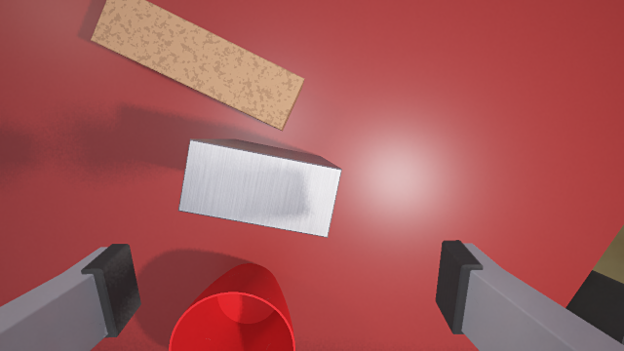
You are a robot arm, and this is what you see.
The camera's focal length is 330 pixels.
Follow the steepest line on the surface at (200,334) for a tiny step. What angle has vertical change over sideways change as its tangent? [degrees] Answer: Around 80°
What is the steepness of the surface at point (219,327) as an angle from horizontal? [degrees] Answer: Around 78°
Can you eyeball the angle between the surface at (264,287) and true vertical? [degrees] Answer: Around 7°
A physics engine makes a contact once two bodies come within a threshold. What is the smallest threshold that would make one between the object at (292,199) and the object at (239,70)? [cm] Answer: Around 1.7 centimeters
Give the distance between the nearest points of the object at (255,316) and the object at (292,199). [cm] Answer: Around 6.7 centimeters
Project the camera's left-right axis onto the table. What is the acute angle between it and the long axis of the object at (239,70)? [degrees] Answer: Around 25°
